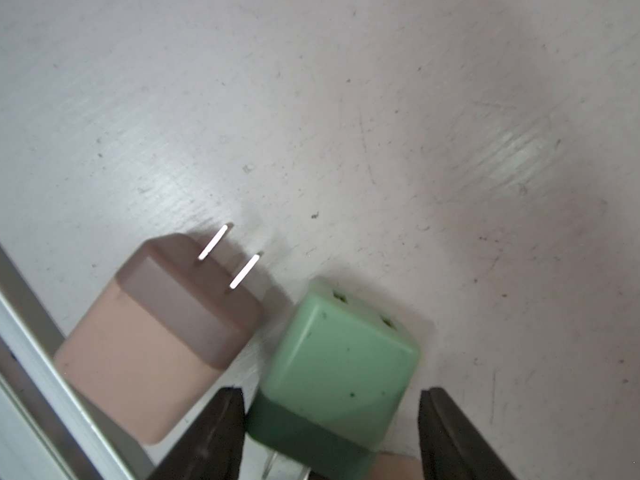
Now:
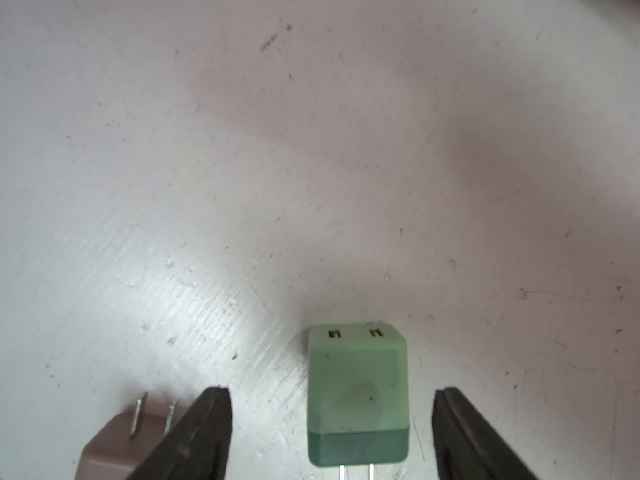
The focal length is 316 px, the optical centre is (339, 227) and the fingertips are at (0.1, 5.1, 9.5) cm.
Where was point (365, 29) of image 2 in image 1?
out of view
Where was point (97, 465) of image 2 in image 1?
[154, 268]
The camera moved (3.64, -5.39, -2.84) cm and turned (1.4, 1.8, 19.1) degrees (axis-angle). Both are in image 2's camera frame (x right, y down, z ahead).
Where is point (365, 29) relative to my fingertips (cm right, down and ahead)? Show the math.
Same point in image 1: out of view, so can't triangulate
Estimated depth ~ 14.6 cm
Right of the camera ~ 1.2 cm
Down from the camera ~ -8.6 cm
From the fingertips = (right, down, depth) - fingertips = (1.2, -8.6, 14.6) - (0.1, 5.1, 9.5) = (1.1, -13.7, 5.1) cm
Between the fingers? no
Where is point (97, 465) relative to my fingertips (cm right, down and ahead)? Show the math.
Same point in image 1: (154, 268)
Lens distortion: small, but non-square pixels can throw off triangulation
Estimated depth ~ 11.6 cm
Right of the camera ~ -8.9 cm
Down from the camera ~ 8.2 cm
From the fingertips = (right, down, depth) - fingertips = (-8.9, 8.2, 11.6) - (0.1, 5.1, 9.5) = (-9.0, 3.1, 2.1) cm
Between the fingers? no
